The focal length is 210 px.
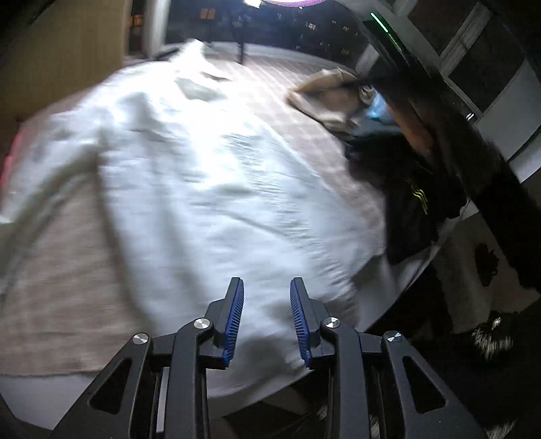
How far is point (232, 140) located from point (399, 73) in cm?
21.6

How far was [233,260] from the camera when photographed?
19.0 centimetres

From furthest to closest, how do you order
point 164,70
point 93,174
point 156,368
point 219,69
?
point 219,69, point 164,70, point 93,174, point 156,368

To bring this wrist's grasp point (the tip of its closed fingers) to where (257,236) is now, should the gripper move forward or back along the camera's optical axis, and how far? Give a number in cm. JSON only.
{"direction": "forward", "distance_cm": 8.1}

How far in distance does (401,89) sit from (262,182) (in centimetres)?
18.5

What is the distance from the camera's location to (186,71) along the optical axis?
0.293 metres

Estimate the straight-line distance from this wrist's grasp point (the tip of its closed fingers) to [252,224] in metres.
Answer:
0.096

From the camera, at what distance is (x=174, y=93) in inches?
10.24

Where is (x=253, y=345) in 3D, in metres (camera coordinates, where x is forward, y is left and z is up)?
(0.157, 0.013, -0.100)

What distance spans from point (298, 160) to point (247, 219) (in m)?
0.138

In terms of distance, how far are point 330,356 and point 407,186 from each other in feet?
1.156

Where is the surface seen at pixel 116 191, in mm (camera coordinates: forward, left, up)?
(164, 151, 37)

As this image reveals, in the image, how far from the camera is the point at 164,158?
207mm

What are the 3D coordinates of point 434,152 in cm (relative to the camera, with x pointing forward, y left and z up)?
(13.0, -14.4, 6.6)

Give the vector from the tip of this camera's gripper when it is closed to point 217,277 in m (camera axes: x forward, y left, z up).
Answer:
(0.047, 0.046, -0.009)

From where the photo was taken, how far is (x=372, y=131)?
0.285m

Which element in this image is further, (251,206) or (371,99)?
(371,99)

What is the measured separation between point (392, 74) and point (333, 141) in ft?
0.838

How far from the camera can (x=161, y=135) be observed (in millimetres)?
215

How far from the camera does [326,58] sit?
0.609m

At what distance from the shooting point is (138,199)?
0.173 meters

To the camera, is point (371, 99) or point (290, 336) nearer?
point (290, 336)

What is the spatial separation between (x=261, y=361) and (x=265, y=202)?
167mm

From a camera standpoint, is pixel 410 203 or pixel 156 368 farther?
pixel 410 203

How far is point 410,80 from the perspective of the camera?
0.095 m

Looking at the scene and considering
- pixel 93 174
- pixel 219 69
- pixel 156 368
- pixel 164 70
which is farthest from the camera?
pixel 219 69

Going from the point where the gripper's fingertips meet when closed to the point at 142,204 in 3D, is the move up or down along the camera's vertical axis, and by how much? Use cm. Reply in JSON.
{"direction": "up", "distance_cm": 5.8}
